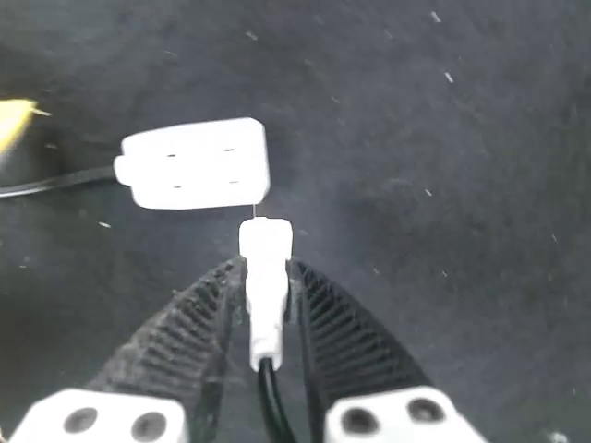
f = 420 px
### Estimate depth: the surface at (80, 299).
The depth is 19.3 cm.

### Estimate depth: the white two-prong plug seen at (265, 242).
The depth is 13.5 cm.

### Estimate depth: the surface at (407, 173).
The depth is 17.0 cm.

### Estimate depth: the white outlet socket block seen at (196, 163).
The depth is 14.9 cm.

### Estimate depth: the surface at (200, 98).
The depth is 16.1 cm.

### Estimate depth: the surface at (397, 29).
The depth is 15.3 cm.

